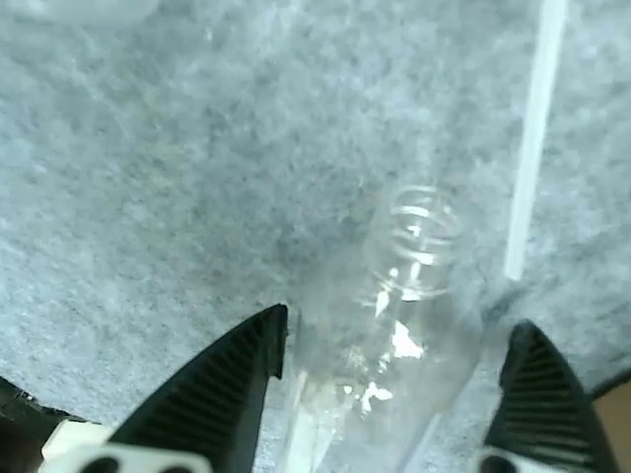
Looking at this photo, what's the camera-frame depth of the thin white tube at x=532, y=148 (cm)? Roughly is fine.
around 9 cm
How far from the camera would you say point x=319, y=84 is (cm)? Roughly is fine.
around 9 cm
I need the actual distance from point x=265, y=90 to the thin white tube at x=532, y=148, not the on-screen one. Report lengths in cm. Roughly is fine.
around 5 cm
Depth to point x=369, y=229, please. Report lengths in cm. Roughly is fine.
around 11 cm
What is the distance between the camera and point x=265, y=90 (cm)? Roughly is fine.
around 9 cm
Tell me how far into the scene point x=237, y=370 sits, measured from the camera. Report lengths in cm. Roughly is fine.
around 10 cm
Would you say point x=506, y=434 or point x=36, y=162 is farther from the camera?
point x=36, y=162
